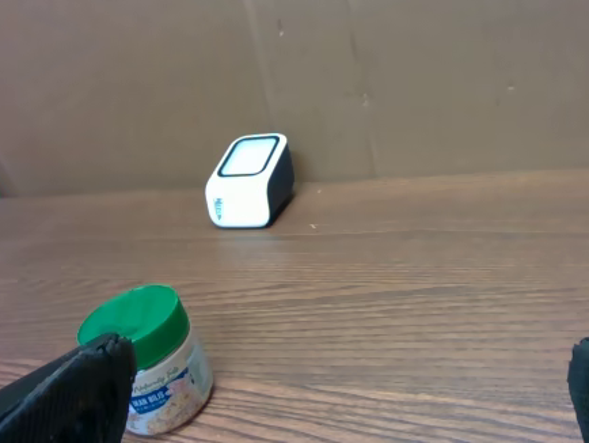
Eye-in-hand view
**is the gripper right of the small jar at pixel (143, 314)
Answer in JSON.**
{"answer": true}

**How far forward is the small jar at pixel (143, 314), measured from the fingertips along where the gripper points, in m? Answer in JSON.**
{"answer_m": 0.163}

